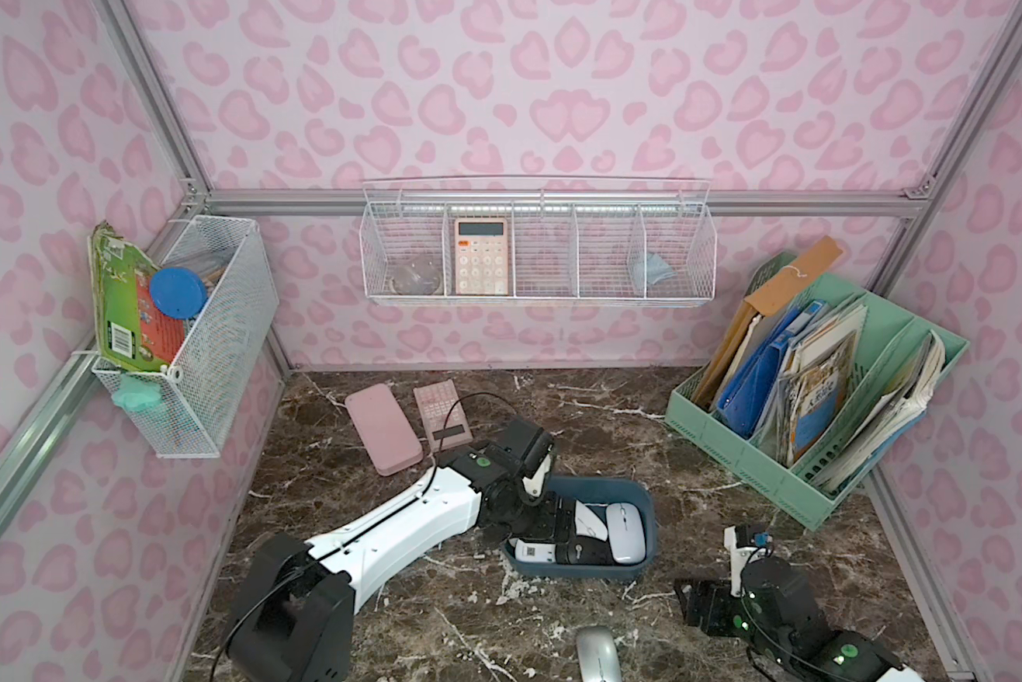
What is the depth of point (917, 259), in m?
1.03
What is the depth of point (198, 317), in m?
0.76
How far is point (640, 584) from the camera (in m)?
0.92
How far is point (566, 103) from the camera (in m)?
0.88
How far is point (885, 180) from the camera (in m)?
0.96
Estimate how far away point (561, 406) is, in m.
1.16
